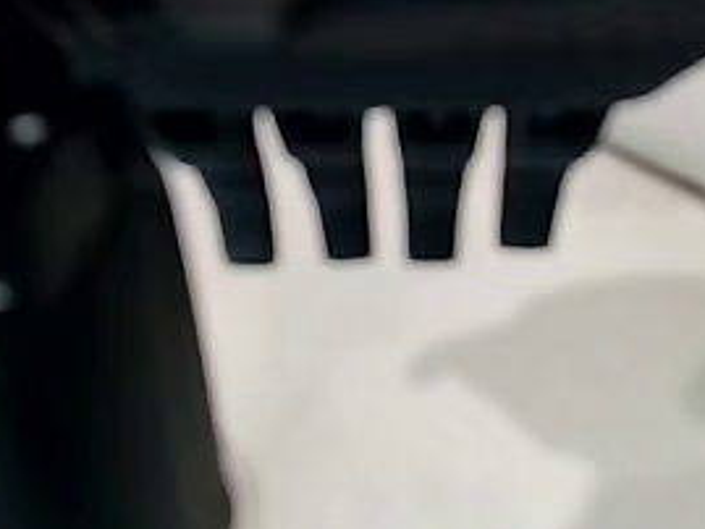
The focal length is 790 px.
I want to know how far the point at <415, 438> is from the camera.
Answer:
313 mm
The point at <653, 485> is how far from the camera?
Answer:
250 mm
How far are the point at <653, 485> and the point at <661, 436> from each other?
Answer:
16 mm
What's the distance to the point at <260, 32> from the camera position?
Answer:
65 mm
